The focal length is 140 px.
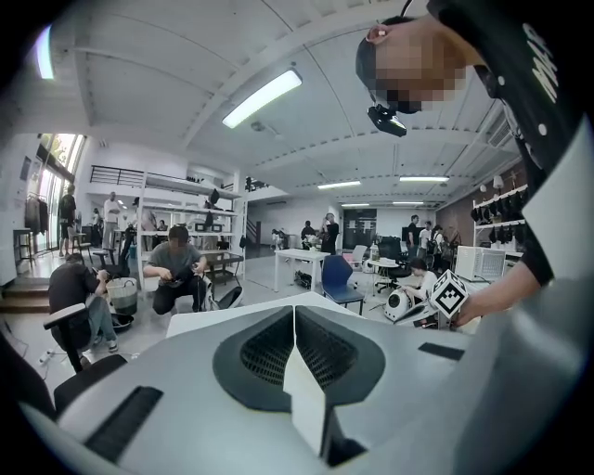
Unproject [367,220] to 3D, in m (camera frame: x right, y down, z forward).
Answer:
(2.994, -0.695, 5.247)

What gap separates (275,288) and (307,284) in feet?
2.25

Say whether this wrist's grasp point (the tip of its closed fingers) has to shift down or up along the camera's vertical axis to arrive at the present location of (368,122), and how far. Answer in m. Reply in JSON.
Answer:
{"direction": "up", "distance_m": 1.872}

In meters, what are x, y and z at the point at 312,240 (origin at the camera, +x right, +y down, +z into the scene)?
(0.302, 0.051, 2.158)

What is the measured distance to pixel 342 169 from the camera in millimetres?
3446

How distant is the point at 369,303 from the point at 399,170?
11.025 feet

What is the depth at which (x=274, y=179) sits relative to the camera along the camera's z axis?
13.960 ft

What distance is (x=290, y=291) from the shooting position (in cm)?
251.9

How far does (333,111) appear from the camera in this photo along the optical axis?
1591 millimetres

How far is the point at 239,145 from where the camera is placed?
253.9 cm

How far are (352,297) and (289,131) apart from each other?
107.88 inches

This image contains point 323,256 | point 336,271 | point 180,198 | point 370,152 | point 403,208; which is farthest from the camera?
point 180,198

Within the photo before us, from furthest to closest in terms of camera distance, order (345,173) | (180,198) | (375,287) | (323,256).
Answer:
(180,198) > (345,173) > (375,287) > (323,256)

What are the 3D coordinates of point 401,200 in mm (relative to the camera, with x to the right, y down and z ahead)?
(4187, -1418, 4530)

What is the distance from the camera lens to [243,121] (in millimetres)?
1855

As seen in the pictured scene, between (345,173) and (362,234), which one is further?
(362,234)

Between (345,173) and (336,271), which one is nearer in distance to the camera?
(336,271)

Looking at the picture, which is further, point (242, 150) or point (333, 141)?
point (242, 150)

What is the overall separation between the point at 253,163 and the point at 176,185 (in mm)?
2063

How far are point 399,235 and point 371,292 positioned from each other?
3.64 meters

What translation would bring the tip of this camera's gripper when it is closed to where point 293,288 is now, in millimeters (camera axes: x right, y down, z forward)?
(10, 959, 2594)

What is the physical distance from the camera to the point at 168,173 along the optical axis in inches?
211.10

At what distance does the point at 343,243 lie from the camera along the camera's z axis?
5.55 m

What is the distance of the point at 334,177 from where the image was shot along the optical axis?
405.2 cm

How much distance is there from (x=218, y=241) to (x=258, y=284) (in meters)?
1.56

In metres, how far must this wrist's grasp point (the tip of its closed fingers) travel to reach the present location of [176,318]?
0.59

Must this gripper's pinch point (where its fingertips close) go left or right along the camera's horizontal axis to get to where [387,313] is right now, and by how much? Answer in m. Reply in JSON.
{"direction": "right", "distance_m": 1.419}
